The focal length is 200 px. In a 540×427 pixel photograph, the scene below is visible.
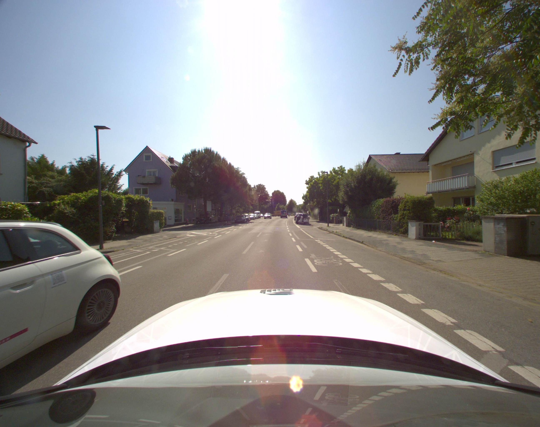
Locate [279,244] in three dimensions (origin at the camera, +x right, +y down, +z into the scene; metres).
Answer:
(0.26, 1.52, 9.71)

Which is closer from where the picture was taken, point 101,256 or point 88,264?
point 88,264

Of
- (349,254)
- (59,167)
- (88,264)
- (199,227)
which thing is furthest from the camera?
(199,227)

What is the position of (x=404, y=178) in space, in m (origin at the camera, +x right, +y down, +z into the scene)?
(17.36, -4.47, 26.78)

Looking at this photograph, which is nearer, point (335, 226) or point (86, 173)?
point (86, 173)

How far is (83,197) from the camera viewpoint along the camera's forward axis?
1231 centimetres

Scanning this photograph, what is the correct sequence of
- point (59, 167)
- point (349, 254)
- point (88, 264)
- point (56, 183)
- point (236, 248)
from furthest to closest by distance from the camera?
point (59, 167)
point (56, 183)
point (236, 248)
point (349, 254)
point (88, 264)

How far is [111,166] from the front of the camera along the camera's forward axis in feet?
58.0

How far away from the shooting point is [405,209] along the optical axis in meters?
11.9

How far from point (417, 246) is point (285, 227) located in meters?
14.3

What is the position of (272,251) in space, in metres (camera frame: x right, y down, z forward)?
(-0.06, 1.50, 7.85)

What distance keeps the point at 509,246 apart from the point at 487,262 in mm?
1314

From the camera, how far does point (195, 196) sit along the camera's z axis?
101ft

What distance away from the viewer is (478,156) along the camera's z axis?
1495 cm

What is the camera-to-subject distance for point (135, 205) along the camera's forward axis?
1576cm

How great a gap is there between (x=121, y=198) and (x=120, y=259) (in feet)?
42.8

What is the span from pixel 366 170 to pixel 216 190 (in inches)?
862

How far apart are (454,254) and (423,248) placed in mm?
1285

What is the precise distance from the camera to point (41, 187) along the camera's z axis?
45.5 ft

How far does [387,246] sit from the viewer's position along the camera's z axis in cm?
914

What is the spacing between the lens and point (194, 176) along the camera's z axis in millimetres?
30630

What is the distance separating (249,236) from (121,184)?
43.7 ft

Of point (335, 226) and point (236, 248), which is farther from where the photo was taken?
point (335, 226)
